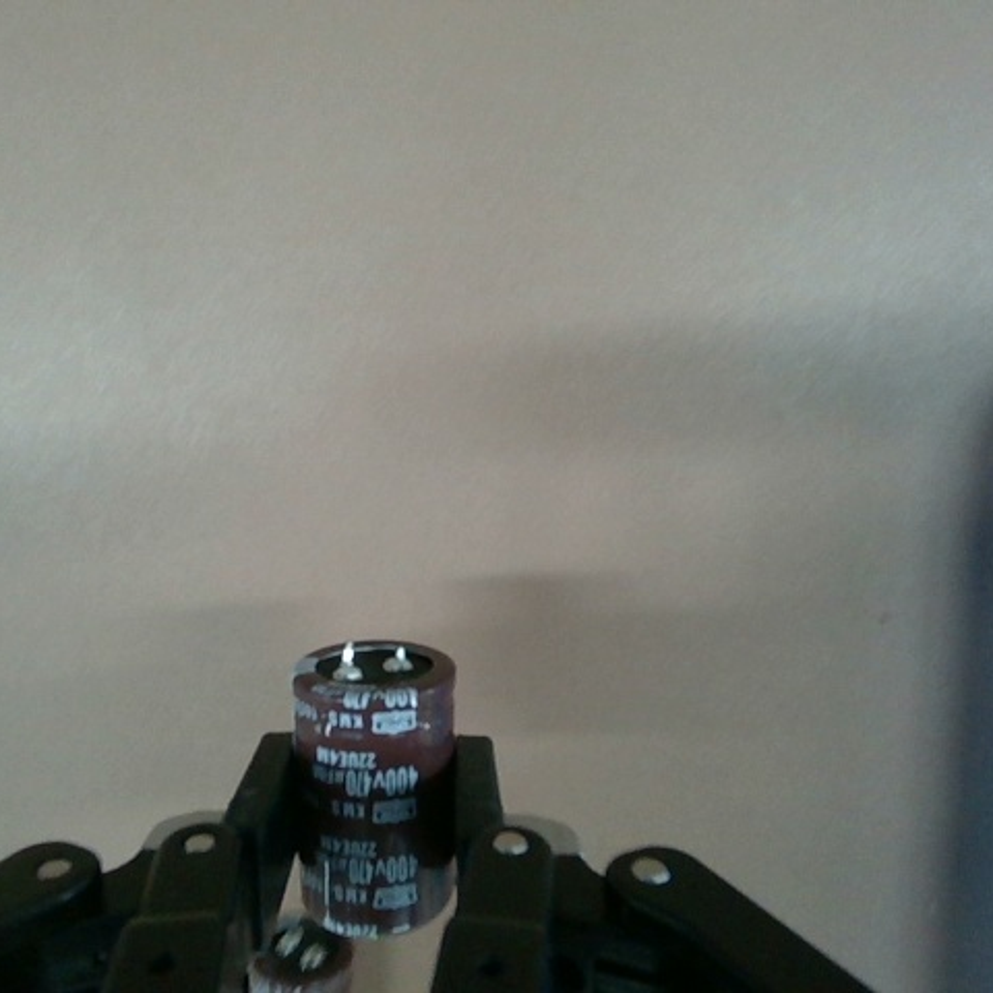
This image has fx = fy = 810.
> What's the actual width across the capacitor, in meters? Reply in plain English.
The capacitor is approximately 0.027 m in width.
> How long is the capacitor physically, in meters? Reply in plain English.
The estimated length of the capacitor is 0.050 m.
